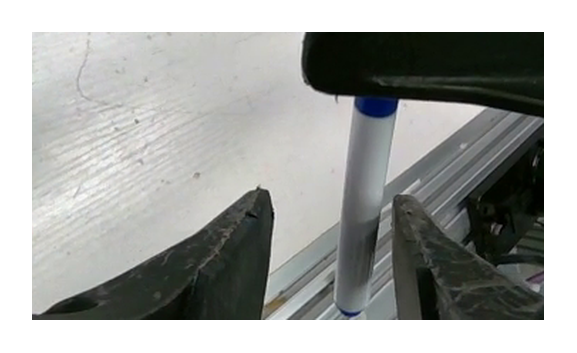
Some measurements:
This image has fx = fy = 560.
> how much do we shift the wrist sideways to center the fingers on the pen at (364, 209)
Right: 0.9 cm
